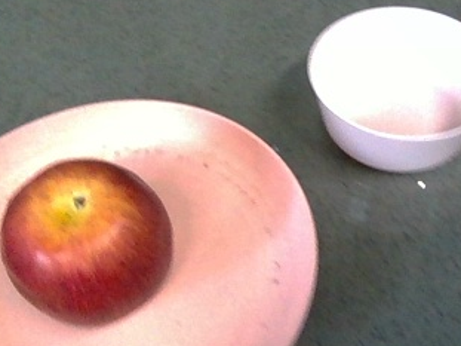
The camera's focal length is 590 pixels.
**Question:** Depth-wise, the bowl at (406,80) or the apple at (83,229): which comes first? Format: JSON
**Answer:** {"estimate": "apple"}

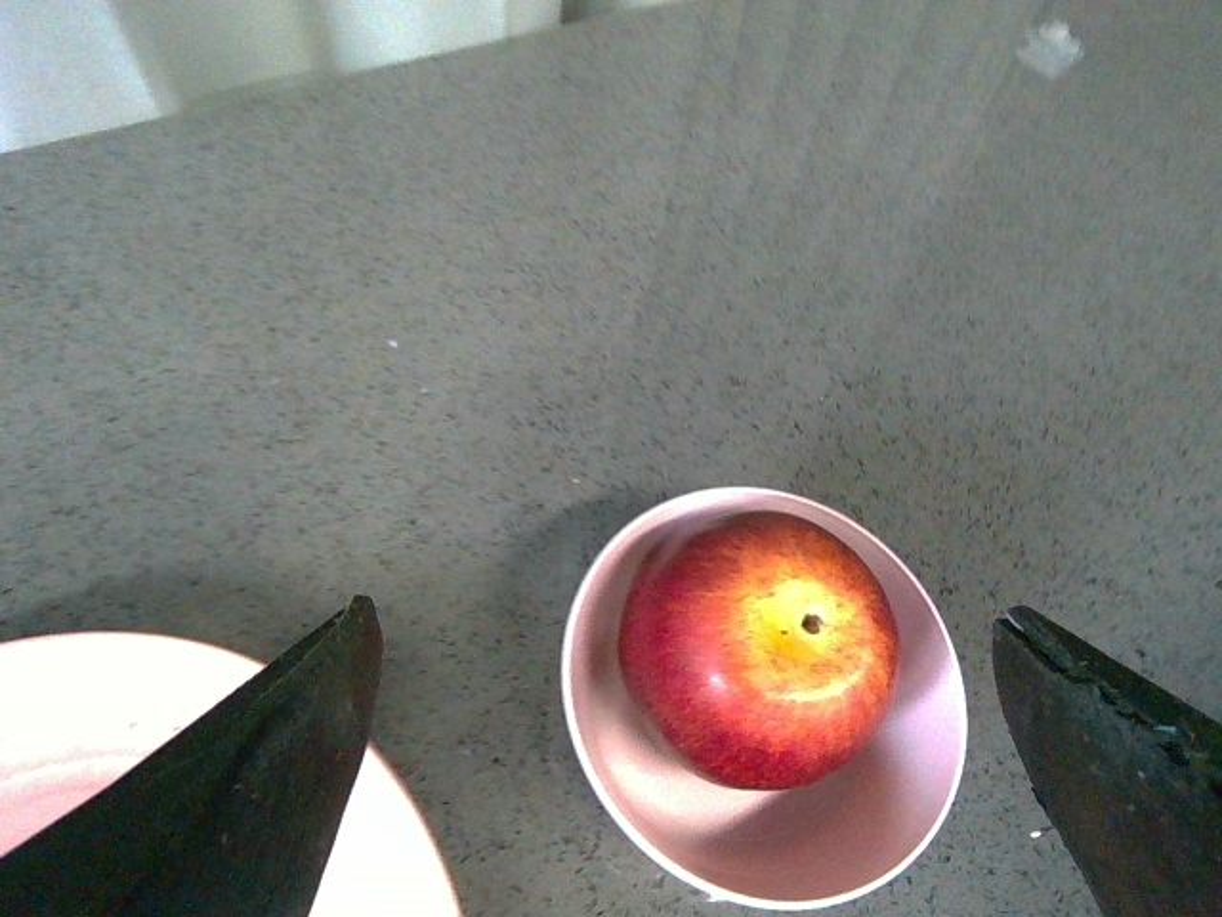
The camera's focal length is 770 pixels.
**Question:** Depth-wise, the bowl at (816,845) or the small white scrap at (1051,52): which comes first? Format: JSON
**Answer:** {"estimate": "bowl"}

